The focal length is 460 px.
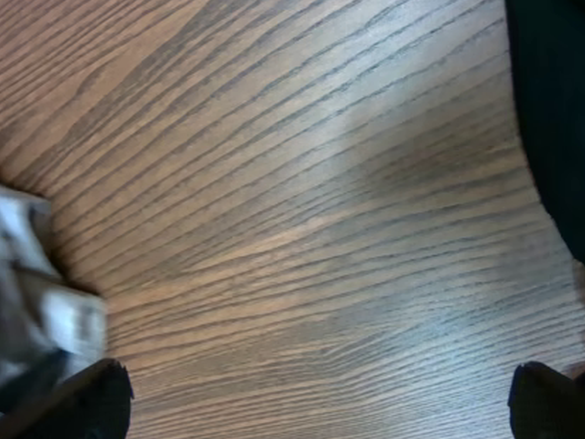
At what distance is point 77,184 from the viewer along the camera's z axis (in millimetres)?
277

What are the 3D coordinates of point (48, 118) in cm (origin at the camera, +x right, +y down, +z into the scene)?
(-13.8, -5.8, 26.8)

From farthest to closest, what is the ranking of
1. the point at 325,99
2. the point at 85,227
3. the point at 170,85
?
the point at 85,227
the point at 170,85
the point at 325,99

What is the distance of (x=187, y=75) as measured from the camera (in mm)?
237

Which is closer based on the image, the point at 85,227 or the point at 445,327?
the point at 445,327

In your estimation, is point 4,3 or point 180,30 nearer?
point 180,30

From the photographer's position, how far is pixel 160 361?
0.995 ft

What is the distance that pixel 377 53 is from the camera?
207mm

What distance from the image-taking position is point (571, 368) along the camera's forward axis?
0.745ft

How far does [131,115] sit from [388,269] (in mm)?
161

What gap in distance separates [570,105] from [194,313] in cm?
22.5

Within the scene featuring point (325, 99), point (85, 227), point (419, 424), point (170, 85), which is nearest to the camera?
point (325, 99)

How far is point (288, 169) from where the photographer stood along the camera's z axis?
23.7 centimetres

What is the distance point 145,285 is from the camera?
0.940ft

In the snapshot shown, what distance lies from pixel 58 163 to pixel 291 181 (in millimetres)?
142

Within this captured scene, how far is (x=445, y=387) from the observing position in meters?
0.251

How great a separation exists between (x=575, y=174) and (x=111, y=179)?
237mm

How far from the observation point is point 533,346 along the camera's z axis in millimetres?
229

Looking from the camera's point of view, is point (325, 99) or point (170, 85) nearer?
point (325, 99)

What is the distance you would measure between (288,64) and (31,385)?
0.724ft

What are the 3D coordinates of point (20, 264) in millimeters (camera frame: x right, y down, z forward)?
(-159, 26, 278)

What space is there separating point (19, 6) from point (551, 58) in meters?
0.265

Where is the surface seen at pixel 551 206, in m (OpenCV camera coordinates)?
(0.117, -0.006, 0.199)
